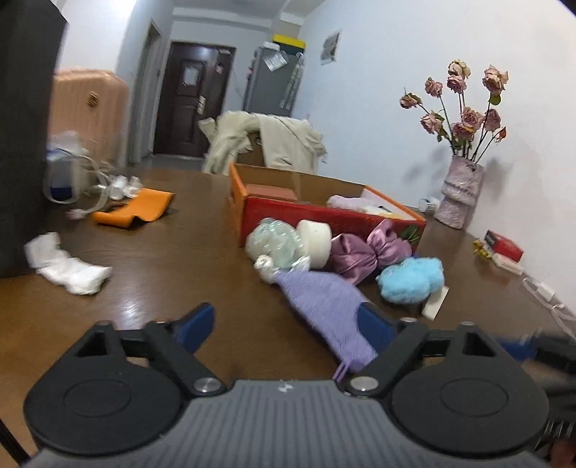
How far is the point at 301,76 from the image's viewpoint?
2.73 metres

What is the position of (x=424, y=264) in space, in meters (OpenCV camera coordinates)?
(0.172, 0.030, 0.306)

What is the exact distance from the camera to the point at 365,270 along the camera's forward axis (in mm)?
328

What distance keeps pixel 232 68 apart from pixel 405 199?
4.21 m

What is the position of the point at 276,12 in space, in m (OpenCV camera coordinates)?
(-0.166, -3.505, 3.029)

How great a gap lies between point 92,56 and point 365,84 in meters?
2.56

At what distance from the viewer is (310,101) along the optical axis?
7.974 ft

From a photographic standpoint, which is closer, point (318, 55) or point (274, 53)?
point (318, 55)

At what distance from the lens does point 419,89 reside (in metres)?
1.04

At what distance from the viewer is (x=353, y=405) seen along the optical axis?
0.05 metres

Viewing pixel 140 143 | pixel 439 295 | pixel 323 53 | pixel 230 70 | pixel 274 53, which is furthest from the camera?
pixel 230 70

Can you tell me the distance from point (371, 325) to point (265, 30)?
5.11 m

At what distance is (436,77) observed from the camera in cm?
92.3

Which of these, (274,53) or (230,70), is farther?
(230,70)

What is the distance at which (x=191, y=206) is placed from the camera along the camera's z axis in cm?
45.4

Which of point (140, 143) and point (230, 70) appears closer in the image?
point (140, 143)

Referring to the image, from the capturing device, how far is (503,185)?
66.9 cm

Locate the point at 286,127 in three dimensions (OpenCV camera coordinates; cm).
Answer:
(-0.3, -53.8, 120.4)

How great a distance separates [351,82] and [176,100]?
139.18 inches

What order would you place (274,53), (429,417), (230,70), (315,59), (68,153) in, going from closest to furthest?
(429,417), (68,153), (315,59), (274,53), (230,70)

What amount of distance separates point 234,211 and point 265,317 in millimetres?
228

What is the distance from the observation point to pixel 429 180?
1029mm

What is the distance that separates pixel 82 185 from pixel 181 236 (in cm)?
25.5
